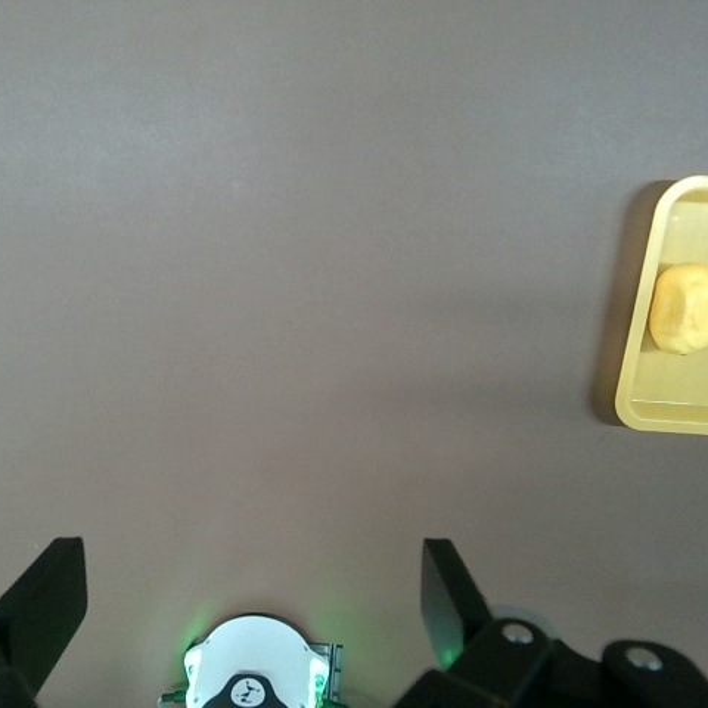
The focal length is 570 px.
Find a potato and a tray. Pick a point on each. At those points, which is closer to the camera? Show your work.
Potato: at (691, 294), depth: about 55.2 cm
Tray: at (701, 391), depth: about 61.4 cm
Compare the depths: 55.2 < 61.4
Answer: potato
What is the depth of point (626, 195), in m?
0.568
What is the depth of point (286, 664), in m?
0.700
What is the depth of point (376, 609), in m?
0.704
